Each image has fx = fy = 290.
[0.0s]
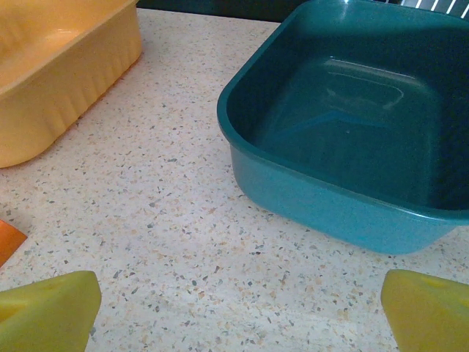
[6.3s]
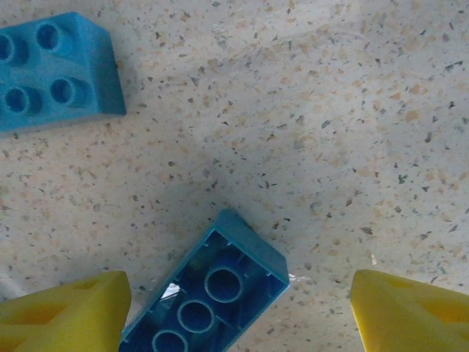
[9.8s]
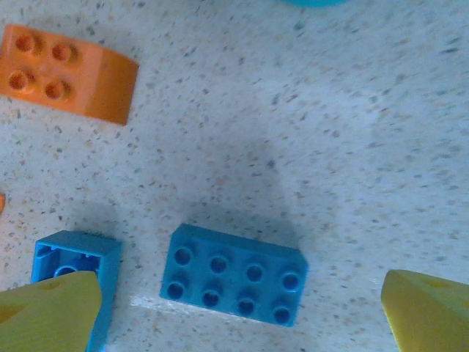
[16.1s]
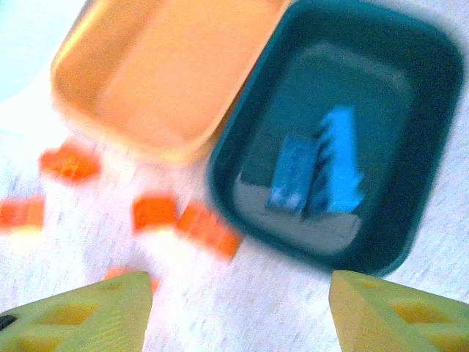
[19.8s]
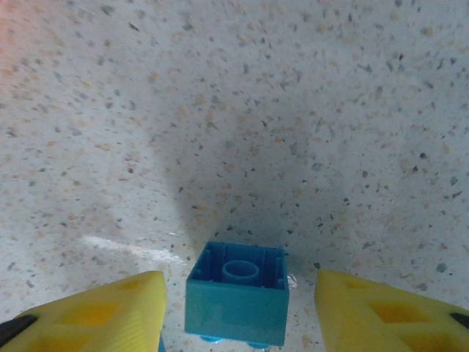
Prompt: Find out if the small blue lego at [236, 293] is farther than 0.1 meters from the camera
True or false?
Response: false

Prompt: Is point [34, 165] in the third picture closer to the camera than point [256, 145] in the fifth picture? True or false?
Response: false

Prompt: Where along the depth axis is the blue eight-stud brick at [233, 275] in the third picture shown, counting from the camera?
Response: 0.129 meters

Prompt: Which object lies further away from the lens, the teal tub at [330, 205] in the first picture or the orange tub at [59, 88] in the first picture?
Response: the orange tub

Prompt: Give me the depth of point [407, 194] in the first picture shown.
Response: 0.210 meters

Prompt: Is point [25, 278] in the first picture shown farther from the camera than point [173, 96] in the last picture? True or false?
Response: true

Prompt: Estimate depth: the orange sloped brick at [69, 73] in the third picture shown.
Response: 0.123 meters

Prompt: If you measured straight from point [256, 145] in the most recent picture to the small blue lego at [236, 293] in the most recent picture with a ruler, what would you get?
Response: 0.053 meters

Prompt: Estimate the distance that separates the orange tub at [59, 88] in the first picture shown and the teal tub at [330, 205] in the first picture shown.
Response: 0.221 meters

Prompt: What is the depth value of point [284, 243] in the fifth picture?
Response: 0.114 meters

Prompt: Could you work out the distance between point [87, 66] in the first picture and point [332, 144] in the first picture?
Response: 0.222 meters

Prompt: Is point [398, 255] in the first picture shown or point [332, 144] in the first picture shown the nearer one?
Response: point [398, 255] in the first picture shown

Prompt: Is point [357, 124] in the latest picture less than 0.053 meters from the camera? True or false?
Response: false

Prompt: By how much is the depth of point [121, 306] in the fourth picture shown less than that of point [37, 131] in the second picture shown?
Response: 0.045 meters

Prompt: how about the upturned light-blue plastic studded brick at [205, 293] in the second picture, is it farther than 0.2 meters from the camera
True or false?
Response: false

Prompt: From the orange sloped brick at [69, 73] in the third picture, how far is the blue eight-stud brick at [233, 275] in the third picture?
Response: 0.114 meters

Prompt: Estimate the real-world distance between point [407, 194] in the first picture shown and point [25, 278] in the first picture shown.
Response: 0.262 meters

